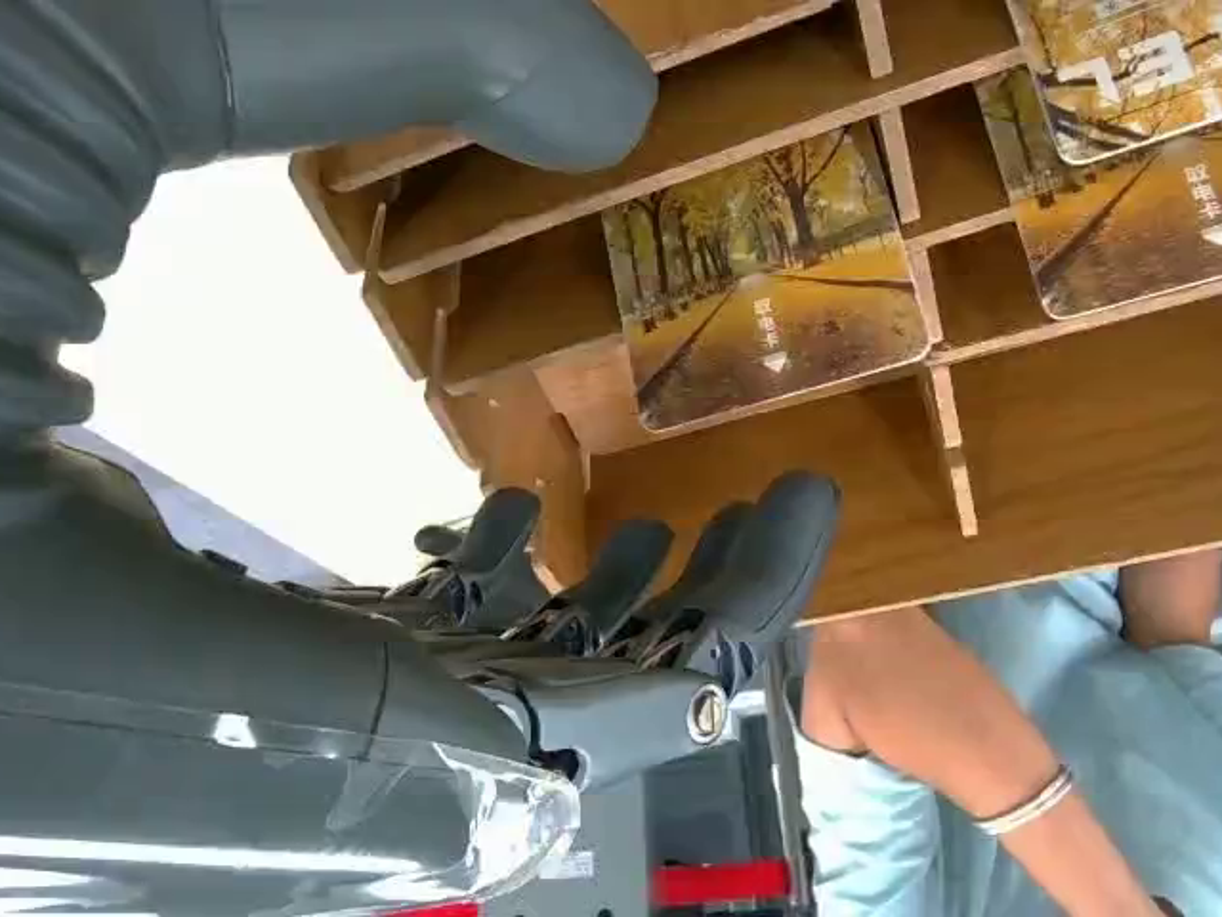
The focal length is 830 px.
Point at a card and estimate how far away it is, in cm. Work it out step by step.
Pixel: (760, 268)
Edges: (622, 317), (900, 239)
Size in pixels = sqrt((900 - 622)^2 + (317 - 239)^2) = 289 px
Physical size: about 5.3 cm
Distance from the camera = focal length * physical size / size in pixels = 830 * 5.3 / 289 = 15.2 cm
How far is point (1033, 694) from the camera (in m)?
0.692
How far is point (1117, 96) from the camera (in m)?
0.119
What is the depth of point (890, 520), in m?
0.202
